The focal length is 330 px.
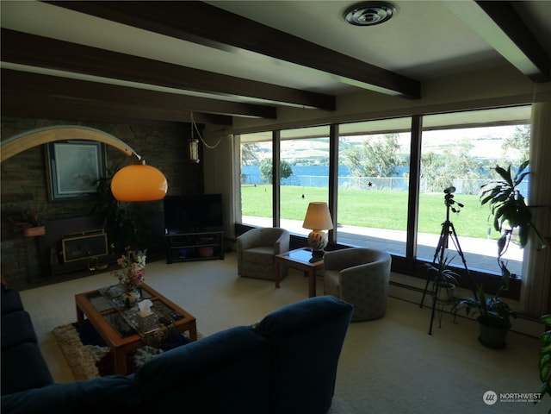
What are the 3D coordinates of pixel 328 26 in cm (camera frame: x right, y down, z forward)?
(35, -120, 218)

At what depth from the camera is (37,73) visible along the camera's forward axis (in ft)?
10.9

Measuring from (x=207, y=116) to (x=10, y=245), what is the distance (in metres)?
3.61

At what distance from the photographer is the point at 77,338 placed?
321 cm

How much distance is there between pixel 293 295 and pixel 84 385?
3.16 metres

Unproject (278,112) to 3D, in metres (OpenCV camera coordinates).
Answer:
(0.05, -1.52, 5.27)

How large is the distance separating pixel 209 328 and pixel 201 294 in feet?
3.04

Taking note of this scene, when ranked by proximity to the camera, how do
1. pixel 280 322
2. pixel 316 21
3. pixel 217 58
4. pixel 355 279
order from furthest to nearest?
pixel 355 279, pixel 217 58, pixel 316 21, pixel 280 322

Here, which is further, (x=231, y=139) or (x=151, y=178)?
(x=231, y=139)

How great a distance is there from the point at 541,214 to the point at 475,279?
0.96 meters

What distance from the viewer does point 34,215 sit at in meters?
4.90

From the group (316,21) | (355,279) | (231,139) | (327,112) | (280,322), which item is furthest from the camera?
(231,139)

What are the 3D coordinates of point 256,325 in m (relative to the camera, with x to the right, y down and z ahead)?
(-0.10, 0.65, 1.80)

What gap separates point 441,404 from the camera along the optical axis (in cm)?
232

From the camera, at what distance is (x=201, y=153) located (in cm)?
687

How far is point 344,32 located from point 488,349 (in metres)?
3.01

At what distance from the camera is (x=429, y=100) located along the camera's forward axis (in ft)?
12.1

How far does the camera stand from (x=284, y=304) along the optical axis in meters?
4.00

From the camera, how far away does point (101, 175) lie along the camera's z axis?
5.61 m

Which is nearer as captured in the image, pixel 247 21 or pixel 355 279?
pixel 247 21

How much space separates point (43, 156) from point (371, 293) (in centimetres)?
517

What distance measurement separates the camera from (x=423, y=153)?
3957mm

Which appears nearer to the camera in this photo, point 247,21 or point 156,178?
point 247,21
